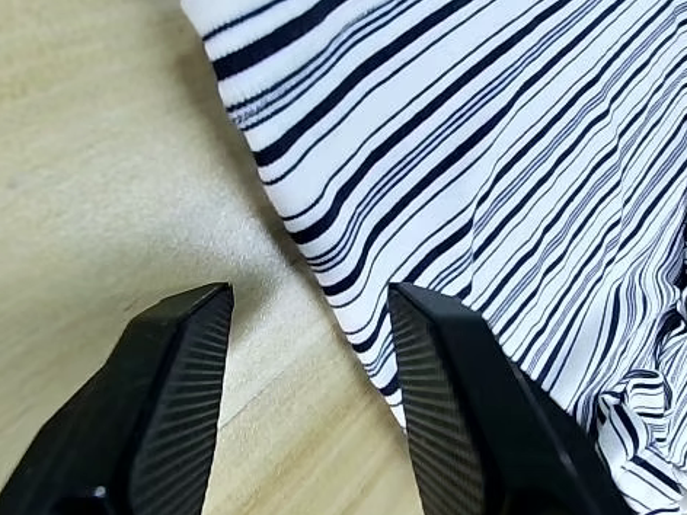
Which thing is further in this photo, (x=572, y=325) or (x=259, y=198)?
(x=572, y=325)

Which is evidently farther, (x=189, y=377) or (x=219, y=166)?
(x=219, y=166)

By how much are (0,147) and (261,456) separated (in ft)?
0.312

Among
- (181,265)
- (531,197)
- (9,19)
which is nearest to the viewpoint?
(9,19)

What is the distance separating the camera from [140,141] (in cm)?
8.8

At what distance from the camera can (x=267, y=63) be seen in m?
0.093

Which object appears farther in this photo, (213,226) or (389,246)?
(389,246)

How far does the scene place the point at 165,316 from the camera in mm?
77

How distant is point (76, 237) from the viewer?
83 millimetres

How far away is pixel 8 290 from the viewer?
0.252 feet

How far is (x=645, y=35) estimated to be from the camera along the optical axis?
0.756 feet

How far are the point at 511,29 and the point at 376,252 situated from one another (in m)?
0.091

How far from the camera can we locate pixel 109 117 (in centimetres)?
8.4

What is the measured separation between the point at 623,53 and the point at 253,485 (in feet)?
0.792

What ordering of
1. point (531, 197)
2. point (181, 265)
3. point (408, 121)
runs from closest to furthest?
point (181, 265), point (408, 121), point (531, 197)

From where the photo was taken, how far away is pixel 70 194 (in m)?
0.081

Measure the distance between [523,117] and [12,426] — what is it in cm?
17.6

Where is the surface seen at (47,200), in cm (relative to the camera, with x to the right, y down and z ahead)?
(-5.5, -1.1, 7.9)

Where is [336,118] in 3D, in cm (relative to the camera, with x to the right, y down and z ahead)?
(-0.2, -3.3, 10.7)

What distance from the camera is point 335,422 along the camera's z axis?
136 millimetres

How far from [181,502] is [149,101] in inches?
2.95

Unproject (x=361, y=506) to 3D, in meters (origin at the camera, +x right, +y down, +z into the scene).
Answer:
(0.006, 0.086, 0.150)
